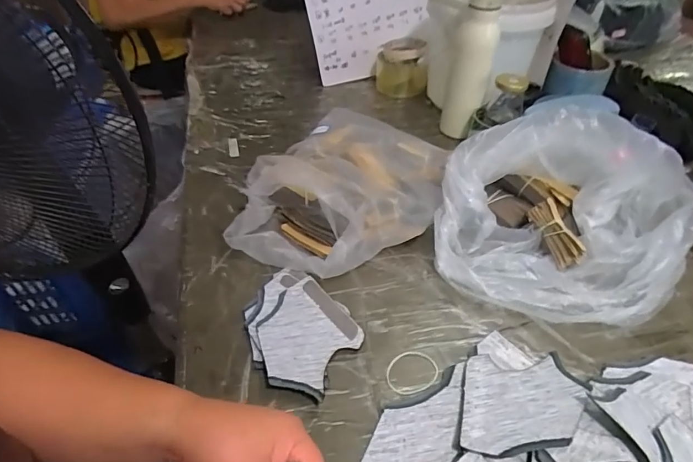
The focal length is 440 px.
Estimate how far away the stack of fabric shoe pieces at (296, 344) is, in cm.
46.7
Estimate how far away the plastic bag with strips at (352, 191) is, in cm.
60.5
